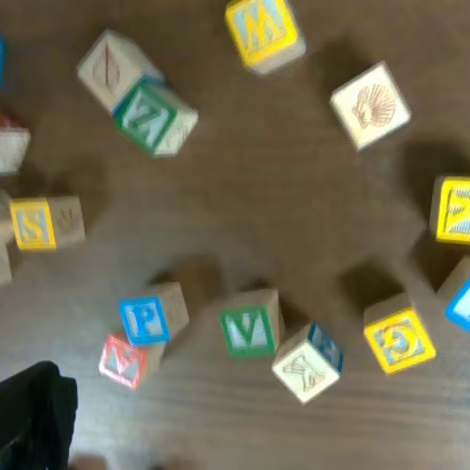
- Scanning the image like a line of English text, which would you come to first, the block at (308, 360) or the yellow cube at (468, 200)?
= the block
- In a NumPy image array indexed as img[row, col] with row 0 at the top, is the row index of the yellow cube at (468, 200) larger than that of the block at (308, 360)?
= no
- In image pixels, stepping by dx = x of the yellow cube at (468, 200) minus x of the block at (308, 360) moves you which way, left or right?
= right
